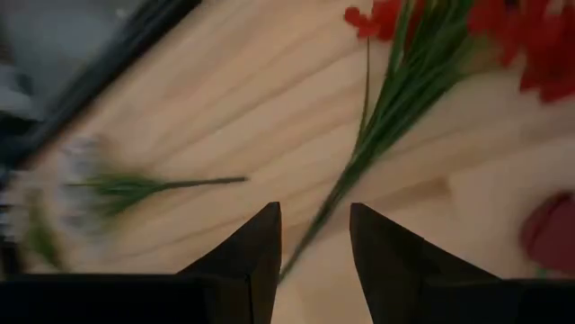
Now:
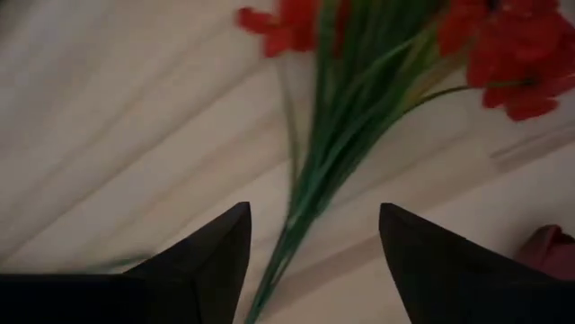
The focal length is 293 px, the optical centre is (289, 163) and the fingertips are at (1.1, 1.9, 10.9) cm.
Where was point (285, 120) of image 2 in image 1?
[364, 87]
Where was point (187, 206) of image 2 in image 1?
[279, 145]
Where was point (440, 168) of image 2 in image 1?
[475, 138]
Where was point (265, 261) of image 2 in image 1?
[325, 194]
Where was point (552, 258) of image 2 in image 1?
[548, 229]
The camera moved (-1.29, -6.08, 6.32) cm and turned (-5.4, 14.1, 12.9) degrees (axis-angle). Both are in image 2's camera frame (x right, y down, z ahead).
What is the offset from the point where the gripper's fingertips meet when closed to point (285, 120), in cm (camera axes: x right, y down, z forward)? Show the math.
Match in image 1: (364, 87)
Lens distortion: small
Without the rotation = (364, 87) rotated by (5.4, -14.1, -12.9) degrees = (270, 52)
Disparity in y = 52 - 120 = -68 px
Pixels from centre = 52 - 163 = -111 px
Depth = (focal length × move down - pixels from centre × move ahead) / disparity = (293 × (-6.08) - (-111) × 6.32) / (-68) = (-1781.44 - (-701.52)) / (-68) = -1079.92 / (-68) = 15.9 cm
Right of the camera = (x - centre x) × depth / focal length = (285 - 289) × 15.9 / 293 = -0.2 cm
Down from the camera = (y - centre y) × depth / focal length = (120 - 163) × 15.9 / 293 = -2.3 cm
From the fingertips = (right, down, depth) - fingertips = (-0.2, -2.3, 15.9) - (1.1, 1.9, 10.9) = (-1.3, -4.2, 5.0) cm
Between the fingers? no
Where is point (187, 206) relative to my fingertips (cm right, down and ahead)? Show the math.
Match in image 1: (279, 145)
Lens distortion: small
Without the rotation = (279, 145) rotated by (5.4, -14.1, -12.9) degrees = (197, 127)
Disparity in y = 127 - 206 = -79 px
Pixels from centre = 127 - 163 = -36 px
Depth = (focal length × move down - pixels from centre × move ahead) / disparity = (293 × (-6.08) - (-36) × 6.32) / (-79) = (-1781.44 - (-227.52)) / (-79) = -1553.92 / (-79) = 19.7 cm
Right of the camera = (x - centre x) × depth / focal length = (187 - 289) × 19.7 / 293 = -6.9 cm
Down from the camera = (y - centre y) × depth / focal length = (206 - 163) × 19.7 / 293 = 2.9 cm
From the fingertips = (right, down, depth) - fingertips = (-6.9, 2.9, 19.7) - (1.1, 1.9, 10.9) = (-8.0, 1.0, 8.8) cm
Between the fingers? no
